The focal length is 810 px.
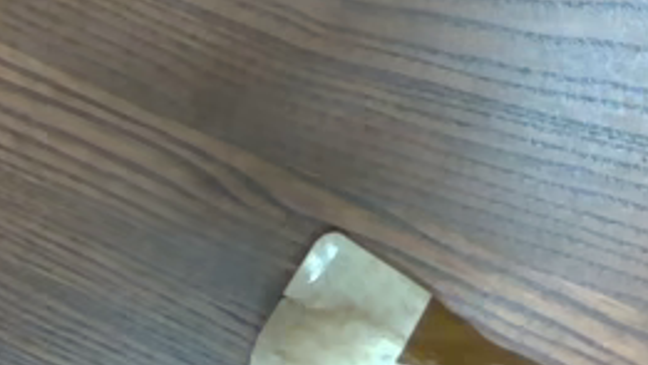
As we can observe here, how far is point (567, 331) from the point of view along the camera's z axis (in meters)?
0.285

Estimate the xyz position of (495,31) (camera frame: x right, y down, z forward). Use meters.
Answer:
(0.059, -0.052, 0.269)

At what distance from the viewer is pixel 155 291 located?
0.970 feet

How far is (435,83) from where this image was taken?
27.4 cm

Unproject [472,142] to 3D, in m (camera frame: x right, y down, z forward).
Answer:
(0.052, -0.014, 0.276)

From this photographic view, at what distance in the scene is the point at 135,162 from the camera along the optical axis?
0.946 ft

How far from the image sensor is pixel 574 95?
0.271 meters

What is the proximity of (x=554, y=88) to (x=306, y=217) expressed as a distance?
9.7 centimetres

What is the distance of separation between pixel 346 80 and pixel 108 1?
0.087 metres

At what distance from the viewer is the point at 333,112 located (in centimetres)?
27.9

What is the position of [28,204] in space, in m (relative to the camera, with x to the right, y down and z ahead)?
(-0.104, 0.007, 0.294)

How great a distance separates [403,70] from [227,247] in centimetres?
8.8

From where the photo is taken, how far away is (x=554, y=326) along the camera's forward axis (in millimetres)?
285

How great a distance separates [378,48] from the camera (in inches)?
10.78

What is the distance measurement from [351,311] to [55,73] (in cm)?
13.2

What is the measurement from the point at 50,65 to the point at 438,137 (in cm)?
13.7

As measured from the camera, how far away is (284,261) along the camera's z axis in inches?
11.40
